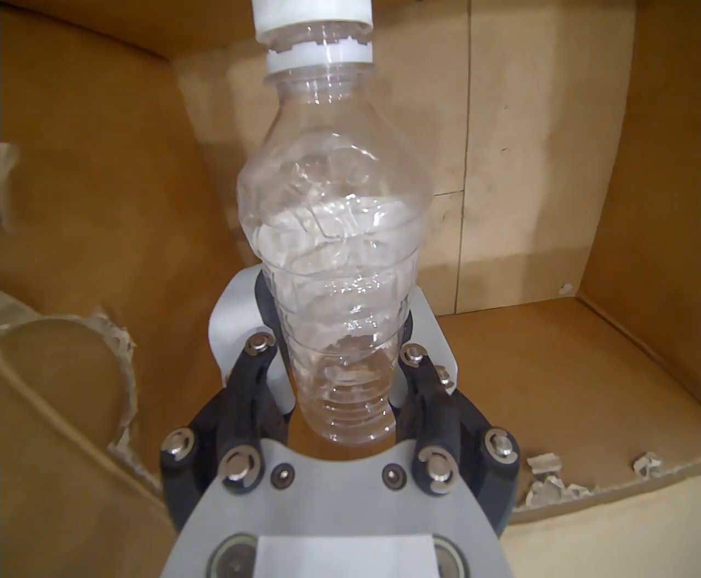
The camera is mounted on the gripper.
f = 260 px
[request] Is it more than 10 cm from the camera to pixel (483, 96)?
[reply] Yes.
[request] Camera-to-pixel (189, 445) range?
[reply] 6.5 cm.
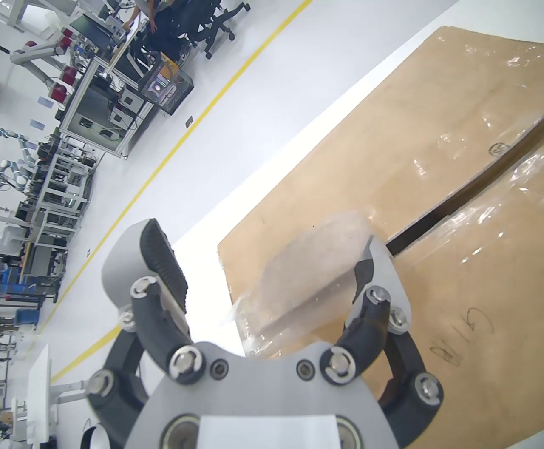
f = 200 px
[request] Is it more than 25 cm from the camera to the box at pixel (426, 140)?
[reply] No.
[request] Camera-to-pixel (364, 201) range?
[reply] 16.3 cm.
